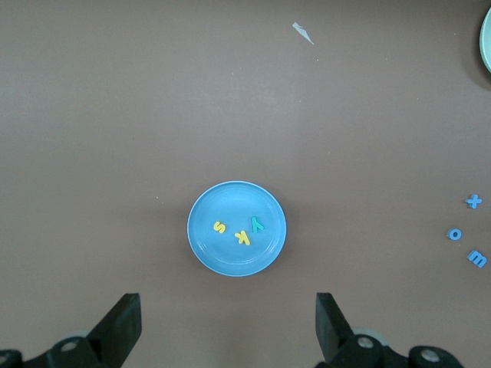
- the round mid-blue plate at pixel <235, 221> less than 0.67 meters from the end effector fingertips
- Yep.
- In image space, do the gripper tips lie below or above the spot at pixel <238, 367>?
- Above.
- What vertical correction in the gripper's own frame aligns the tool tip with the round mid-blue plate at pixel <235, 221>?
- Down: 0.048 meters.
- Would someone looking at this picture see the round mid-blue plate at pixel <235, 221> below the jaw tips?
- Nope.
